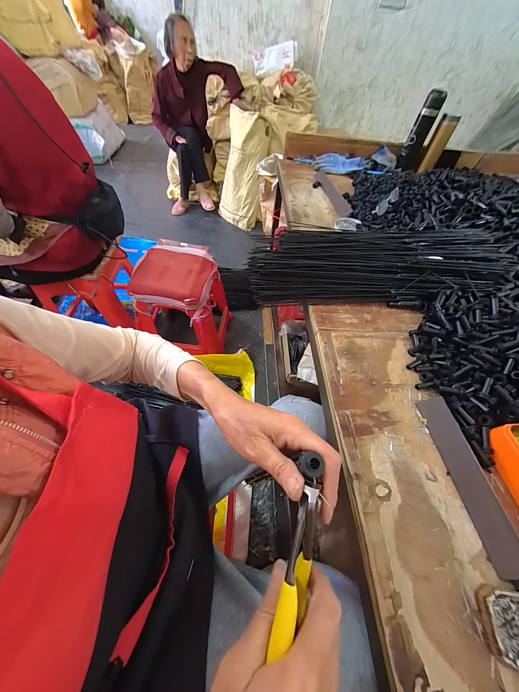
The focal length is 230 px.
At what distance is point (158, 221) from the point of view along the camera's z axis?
6.302ft

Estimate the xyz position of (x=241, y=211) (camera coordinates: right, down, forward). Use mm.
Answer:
(-136, -1022, 1776)

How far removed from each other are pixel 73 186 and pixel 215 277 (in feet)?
1.776

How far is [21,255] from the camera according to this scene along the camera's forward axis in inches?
29.28

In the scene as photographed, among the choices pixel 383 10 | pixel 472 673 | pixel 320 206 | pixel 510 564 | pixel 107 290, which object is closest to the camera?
pixel 472 673

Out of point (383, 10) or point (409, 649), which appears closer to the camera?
point (409, 649)

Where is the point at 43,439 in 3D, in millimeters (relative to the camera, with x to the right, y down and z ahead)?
(-157, 68, 170)

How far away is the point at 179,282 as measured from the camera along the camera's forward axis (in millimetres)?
891

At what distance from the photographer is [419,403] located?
1.301 feet

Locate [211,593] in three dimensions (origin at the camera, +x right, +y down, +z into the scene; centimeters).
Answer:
(-7.3, 37.4, 35.3)

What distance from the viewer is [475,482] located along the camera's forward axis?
1.049 ft

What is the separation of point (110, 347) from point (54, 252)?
0.699 m

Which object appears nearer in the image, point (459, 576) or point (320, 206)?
point (459, 576)

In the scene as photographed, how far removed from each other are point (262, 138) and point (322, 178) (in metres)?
1.108

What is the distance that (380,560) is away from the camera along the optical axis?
281 mm

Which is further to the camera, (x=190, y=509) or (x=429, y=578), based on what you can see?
(x=190, y=509)

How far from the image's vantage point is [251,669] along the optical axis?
139 millimetres

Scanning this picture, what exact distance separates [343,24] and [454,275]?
7.098ft

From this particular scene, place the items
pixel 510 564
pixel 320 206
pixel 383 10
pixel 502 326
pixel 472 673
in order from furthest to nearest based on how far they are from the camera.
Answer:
pixel 383 10
pixel 320 206
pixel 502 326
pixel 510 564
pixel 472 673

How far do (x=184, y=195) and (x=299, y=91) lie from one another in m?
1.088

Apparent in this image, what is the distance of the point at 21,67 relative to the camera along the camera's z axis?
1.974ft

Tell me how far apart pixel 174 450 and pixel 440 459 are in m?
0.426

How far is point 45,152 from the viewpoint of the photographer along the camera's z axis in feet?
1.949
